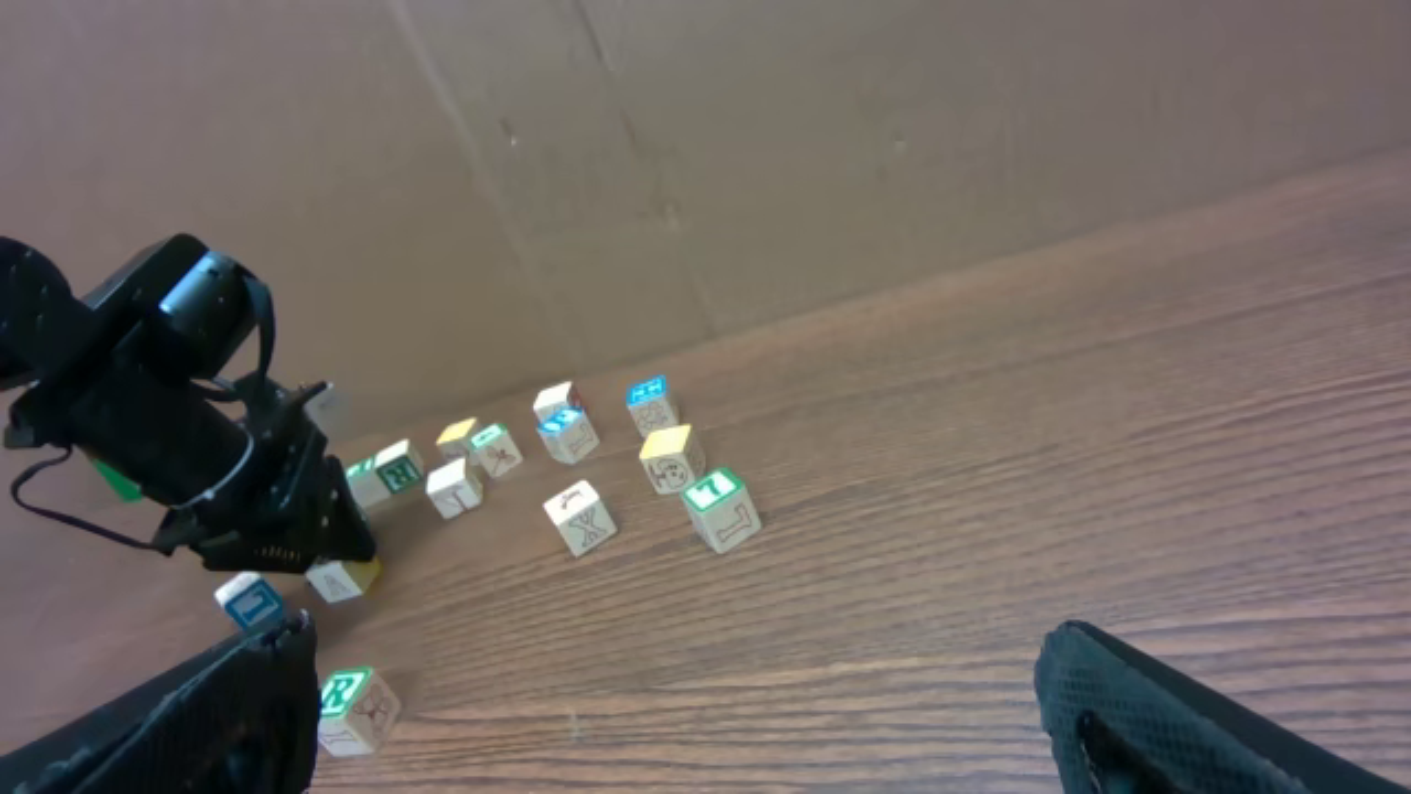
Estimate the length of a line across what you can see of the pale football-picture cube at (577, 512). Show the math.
Real span ~ 3.8 cm
Opposite edges: (565, 492), (597, 544)
Apparent span = sqrt((597 - 565)**2 + (544 - 492)**2) = 61 px
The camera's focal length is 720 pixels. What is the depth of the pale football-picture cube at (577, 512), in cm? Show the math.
Distance = focal length * real span / apparent span = 720 * 3.8 / 61 = 44.9 cm
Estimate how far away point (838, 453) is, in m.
0.43
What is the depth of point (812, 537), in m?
0.38
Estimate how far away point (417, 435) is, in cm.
72.4
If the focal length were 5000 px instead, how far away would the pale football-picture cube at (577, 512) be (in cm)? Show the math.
Distance = focal length * real span / apparent span = 5000 * 3.8 / 61 = 311.5 cm
